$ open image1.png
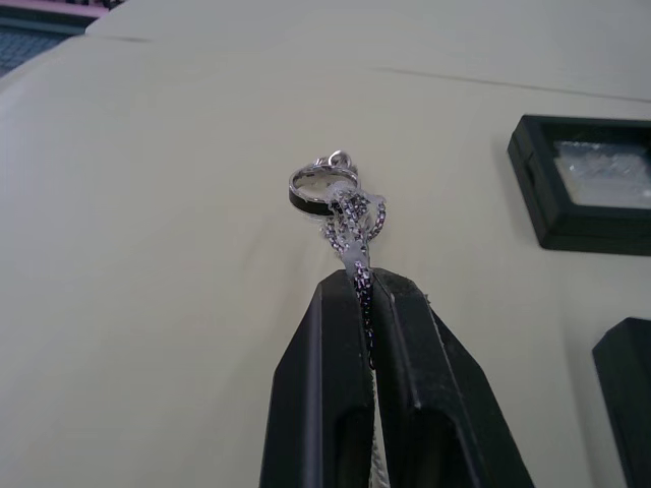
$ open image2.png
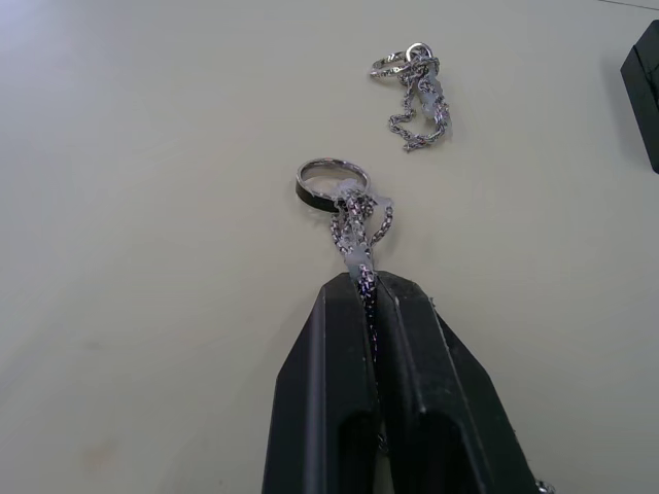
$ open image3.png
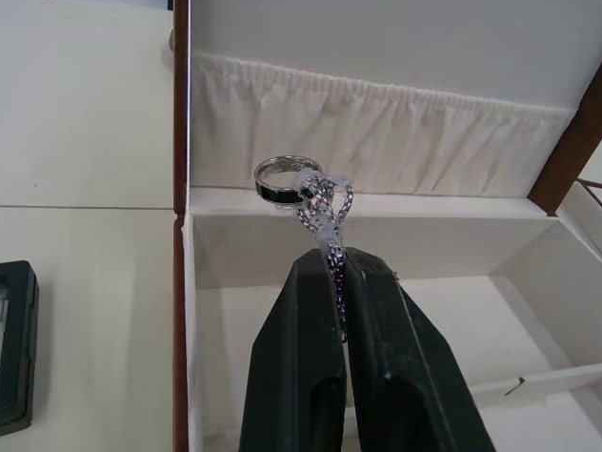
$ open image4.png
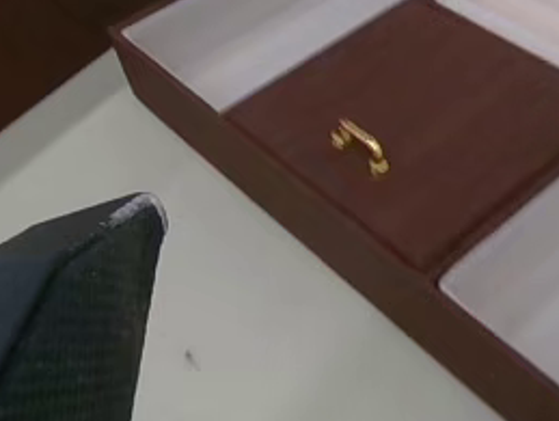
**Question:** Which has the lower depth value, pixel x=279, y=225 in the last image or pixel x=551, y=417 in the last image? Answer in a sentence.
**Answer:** In the depth comparison of pixel x=279, y=225 in the last image and pixel x=551, y=417 in the last image, the closer one is pixel x=551, y=417 in the last image.

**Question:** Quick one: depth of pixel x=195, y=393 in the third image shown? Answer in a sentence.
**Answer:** Seen from the camera, pixel x=195, y=393 in the third image shown lies at a depth of 11.0cm.

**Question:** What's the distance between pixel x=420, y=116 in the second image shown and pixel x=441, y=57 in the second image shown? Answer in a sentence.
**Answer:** From pixel x=420, y=116 in the second image shown to pixel x=441, y=57 in the second image shown it is 4.6cm.

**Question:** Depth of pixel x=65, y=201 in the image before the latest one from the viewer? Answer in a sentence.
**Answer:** The camera is separated from pixel x=65, y=201 in the image before the latest one by 22.8cm.

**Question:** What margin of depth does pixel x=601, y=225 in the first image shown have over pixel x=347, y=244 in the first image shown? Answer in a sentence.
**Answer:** Subtracting the depth of pixel x=347, y=244 in the first image shown from that of pixel x=601, y=225 in the first image shown gives 4.2cm.

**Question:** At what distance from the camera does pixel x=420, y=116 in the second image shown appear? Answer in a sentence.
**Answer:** The z-distance from the camera to pixel x=420, y=116 in the second image shown is 15.4cm.

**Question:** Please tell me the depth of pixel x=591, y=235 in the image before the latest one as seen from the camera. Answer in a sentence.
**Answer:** In camera coordinates, pixel x=591, y=235 in the image before the latest one has a depth of 29.5cm.

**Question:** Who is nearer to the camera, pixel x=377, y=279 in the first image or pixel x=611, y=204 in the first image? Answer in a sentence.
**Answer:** Comparing how far pixel x=377, y=279 in the first image and pixel x=611, y=204 in the first image are from the camera, the nearer is pixel x=377, y=279 in the first image.

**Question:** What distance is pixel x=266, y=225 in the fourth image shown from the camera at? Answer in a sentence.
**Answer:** The distance between the lens and pixel x=266, y=225 in the fourth image shown is 24.9cm.

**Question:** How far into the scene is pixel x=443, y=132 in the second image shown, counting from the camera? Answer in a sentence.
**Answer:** Measured from the camera, pixel x=443, y=132 in the second image shown is 14.3cm away.

